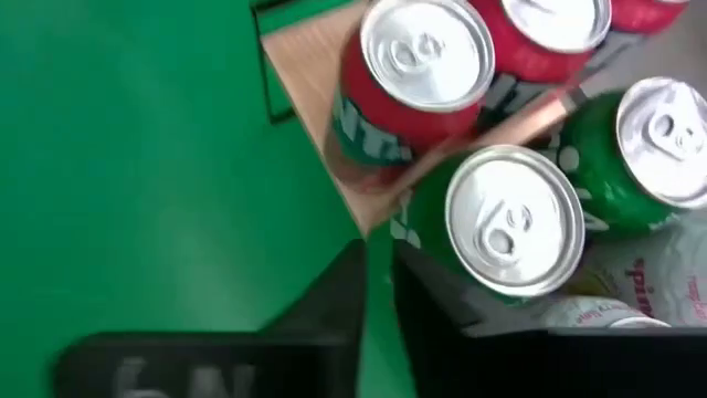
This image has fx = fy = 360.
Input: Is the surface at (637, 34) or is the surface at (219, 64) the farther one from the camera?
Output: The surface at (219, 64)
Input: Is the surface at (74, 103) or is the surface at (373, 144) the farther one from the camera?
Output: The surface at (74, 103)
Input: Is the surface at (346, 52) or is the surface at (161, 83) the farther one from the camera?
Output: The surface at (161, 83)
Input: The surface at (369, 163) — depth (mm)? Roughly is fine.
Output: Around 185 millimetres
